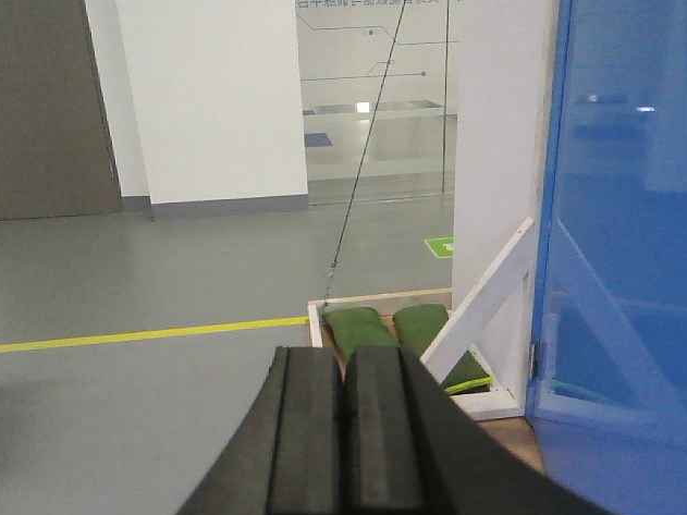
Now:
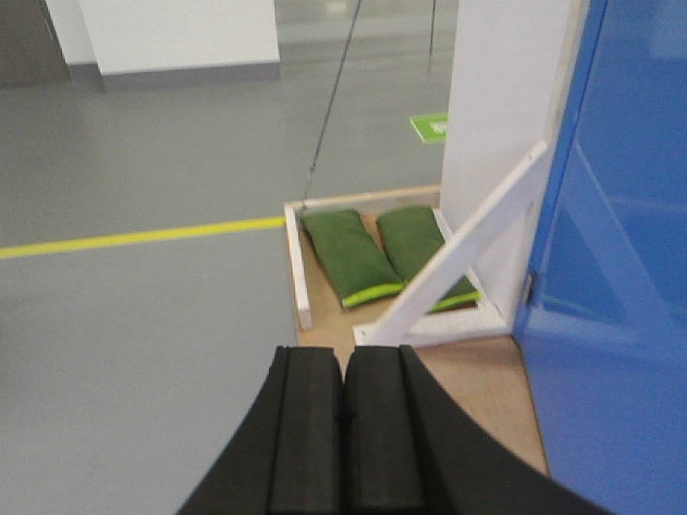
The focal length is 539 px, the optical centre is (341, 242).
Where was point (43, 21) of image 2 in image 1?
[106, 161]
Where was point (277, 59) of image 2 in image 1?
[306, 194]
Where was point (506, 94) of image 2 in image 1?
[499, 188]
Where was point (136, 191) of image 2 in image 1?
[173, 295]
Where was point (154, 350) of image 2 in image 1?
[179, 424]
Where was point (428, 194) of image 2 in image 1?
[441, 294]
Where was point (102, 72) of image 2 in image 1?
[153, 202]
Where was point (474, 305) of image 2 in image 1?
[486, 389]
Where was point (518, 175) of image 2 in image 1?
[511, 248]
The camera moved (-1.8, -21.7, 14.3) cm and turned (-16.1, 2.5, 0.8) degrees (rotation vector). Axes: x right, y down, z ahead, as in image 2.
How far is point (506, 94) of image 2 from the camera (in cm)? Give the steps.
Match in image 1: (499, 188)
Lens distortion: small
Corrected for the turn = (499, 188) rotated by (16.1, -2.5, -0.8) degrees = (482, 26)
Disparity in y = 26 - 94 = -68 px
Pixels from centre = 26 - 242 = -216 px
Depth = (focal length × move down - pixels from centre × move ahead) / disparity = (539 × (-21.7) - (-216) × 14.3) / (-68) = (-11696.3 - (-3088.8)) / (-68) = -8607.5 / (-68) = 126.6 cm
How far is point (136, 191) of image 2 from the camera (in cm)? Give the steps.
Match in image 1: (173, 295)
Lens distortion: small
Corrected for the turn = (173, 295) rotated by (16.1, -2.5, -0.8) degrees = (144, 144)
Disparity in y = 144 - 191 = -47 px
Pixels from centre = 144 - 242 = -98 px
Depth = (focal length × move down - pixels from centre × move ahead) / disparity = (539 × (-21.7) - (-98) × 14.3) / (-47) = (-11696.3 - (-1401.4)) / (-47) = -10294.9 / (-47) = 219.0 cm
